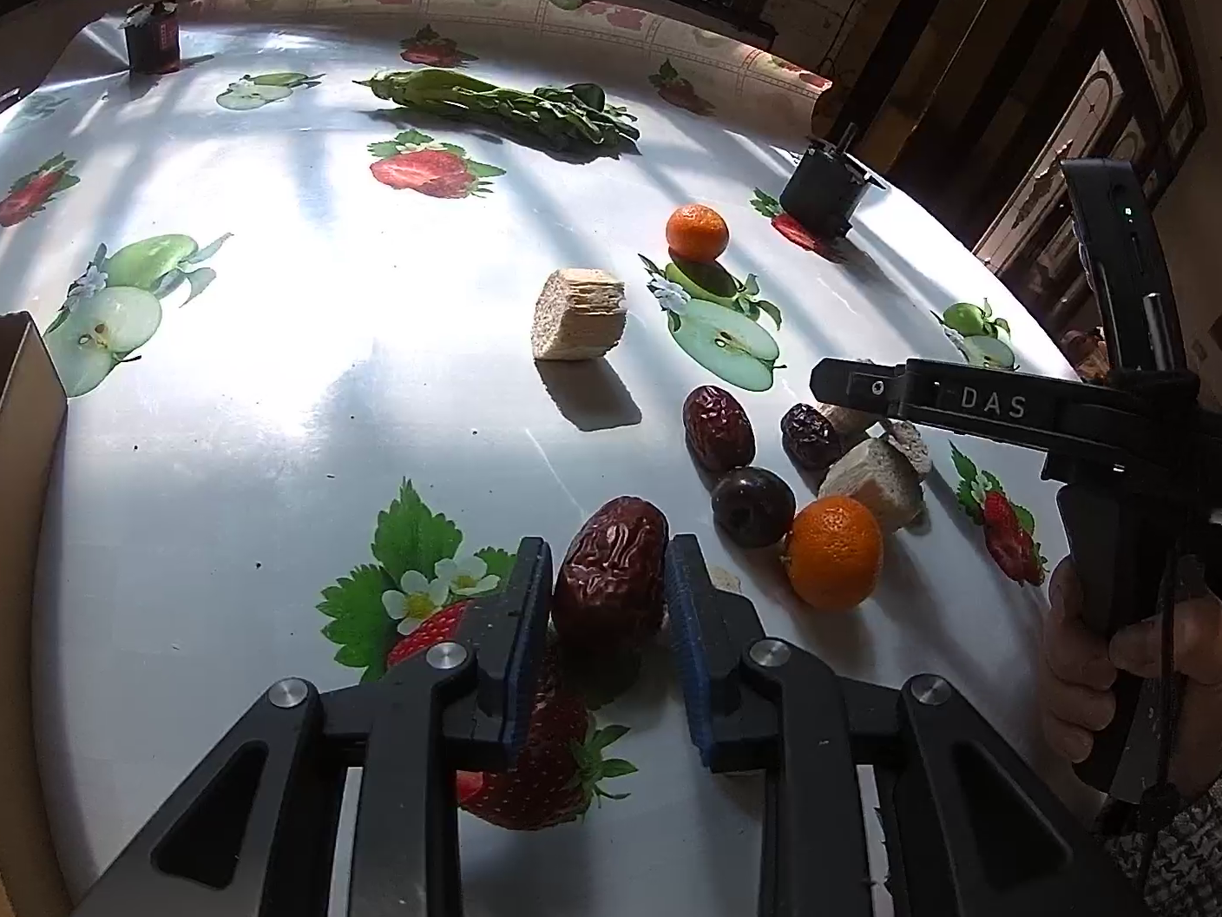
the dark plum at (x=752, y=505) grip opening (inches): 1.0
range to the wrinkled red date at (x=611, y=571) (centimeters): 11.4
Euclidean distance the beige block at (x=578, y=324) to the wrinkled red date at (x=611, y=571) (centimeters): 8.5
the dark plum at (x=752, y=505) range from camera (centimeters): 15.4
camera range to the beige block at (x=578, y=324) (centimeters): 17.0
